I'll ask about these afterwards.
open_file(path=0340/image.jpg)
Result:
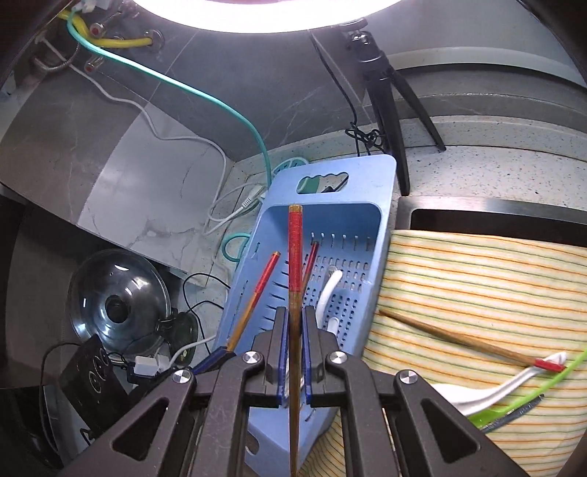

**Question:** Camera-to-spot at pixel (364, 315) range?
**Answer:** roughly 17.1 cm

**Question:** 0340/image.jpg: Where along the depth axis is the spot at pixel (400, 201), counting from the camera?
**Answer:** roughly 27.2 cm

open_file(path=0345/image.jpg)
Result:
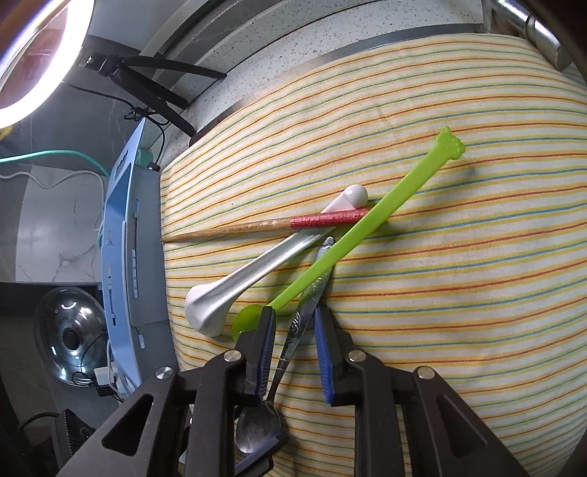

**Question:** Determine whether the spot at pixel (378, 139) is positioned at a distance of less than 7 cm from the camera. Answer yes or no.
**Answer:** no

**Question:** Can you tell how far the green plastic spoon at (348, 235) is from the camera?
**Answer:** roughly 9.6 cm

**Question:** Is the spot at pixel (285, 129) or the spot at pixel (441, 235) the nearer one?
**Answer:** the spot at pixel (441, 235)

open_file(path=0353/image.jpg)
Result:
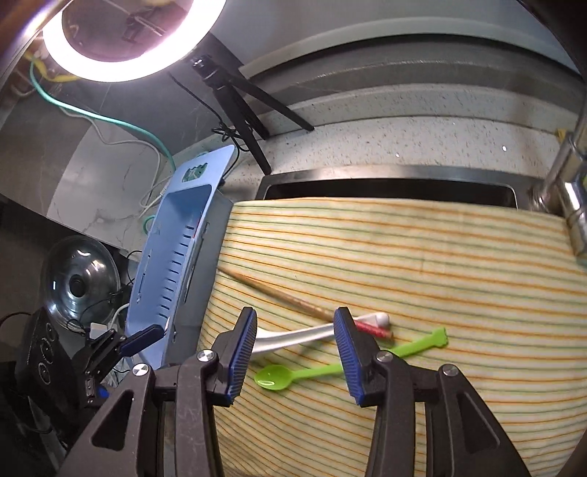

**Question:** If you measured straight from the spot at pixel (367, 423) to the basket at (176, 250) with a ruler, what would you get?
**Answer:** roughly 39.5 cm

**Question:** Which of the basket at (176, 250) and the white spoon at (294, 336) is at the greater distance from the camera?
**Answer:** the basket

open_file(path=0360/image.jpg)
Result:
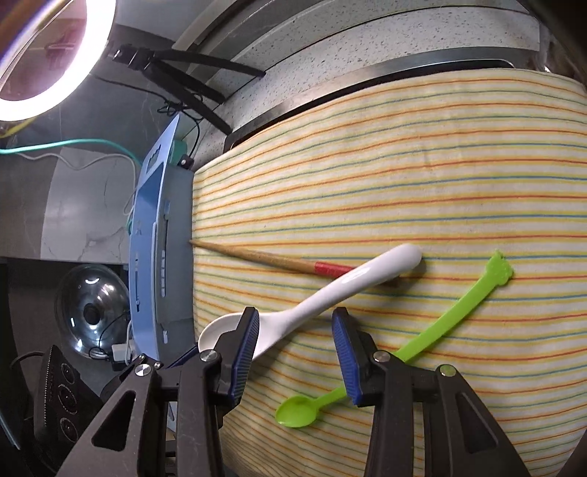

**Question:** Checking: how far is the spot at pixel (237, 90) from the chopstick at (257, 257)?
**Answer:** roughly 29.5 cm

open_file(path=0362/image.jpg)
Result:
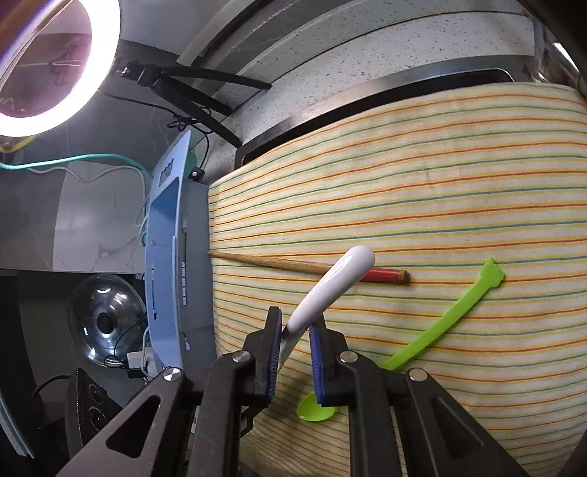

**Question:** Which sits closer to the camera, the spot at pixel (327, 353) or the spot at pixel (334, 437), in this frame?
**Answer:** the spot at pixel (327, 353)

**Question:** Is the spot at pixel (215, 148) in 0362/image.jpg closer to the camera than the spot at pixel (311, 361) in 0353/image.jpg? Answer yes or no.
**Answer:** no

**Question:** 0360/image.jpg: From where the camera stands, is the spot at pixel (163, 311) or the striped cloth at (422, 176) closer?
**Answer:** the striped cloth at (422, 176)

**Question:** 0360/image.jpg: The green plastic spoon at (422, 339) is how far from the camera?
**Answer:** roughly 8.6 cm

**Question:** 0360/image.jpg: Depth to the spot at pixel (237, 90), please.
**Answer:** roughly 28.0 cm

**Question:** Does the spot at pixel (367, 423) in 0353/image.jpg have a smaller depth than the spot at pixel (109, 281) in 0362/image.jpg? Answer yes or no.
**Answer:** yes

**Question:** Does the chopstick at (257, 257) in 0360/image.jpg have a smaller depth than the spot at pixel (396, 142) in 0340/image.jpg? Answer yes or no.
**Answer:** yes

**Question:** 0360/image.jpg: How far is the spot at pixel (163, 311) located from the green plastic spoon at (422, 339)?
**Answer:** roughly 23.0 cm

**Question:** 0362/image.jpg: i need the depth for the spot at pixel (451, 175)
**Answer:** roughly 9.7 cm

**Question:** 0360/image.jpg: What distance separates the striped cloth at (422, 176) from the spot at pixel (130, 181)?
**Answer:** roughly 65.1 cm

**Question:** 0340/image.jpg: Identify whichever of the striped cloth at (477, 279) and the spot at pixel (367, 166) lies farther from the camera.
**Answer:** the spot at pixel (367, 166)

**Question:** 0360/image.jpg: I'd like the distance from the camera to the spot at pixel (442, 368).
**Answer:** roughly 6.5 cm

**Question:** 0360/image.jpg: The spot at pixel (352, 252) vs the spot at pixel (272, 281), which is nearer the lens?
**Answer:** the spot at pixel (352, 252)

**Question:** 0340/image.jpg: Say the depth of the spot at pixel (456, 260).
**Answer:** roughly 17.5 cm

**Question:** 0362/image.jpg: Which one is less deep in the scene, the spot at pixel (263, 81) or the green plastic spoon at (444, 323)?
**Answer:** the green plastic spoon at (444, 323)

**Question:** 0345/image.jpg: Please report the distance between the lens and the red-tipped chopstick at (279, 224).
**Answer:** roughly 12.3 cm

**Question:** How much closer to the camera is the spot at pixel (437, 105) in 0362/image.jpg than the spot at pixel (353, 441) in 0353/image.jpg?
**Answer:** 4.0 cm

